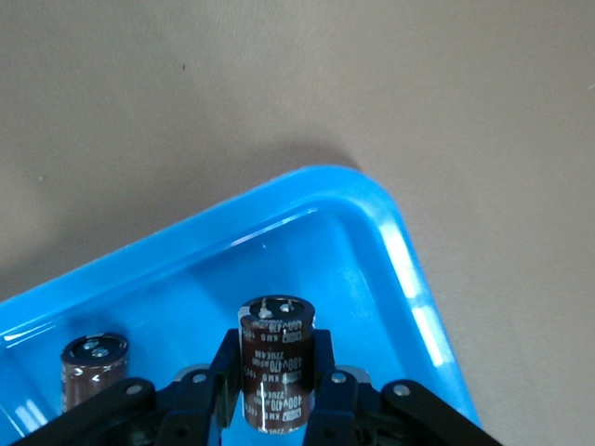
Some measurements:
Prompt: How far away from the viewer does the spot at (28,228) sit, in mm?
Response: Approximately 181 millimetres.

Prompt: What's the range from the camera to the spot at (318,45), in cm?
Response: Depth: 16.5 centimetres.

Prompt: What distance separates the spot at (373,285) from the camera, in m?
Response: About 0.187 metres from the camera.

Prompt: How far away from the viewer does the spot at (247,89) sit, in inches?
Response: Somewhere near 6.6 inches.

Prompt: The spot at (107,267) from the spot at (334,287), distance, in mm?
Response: 107 millimetres

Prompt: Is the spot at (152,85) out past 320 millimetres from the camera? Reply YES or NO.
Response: NO

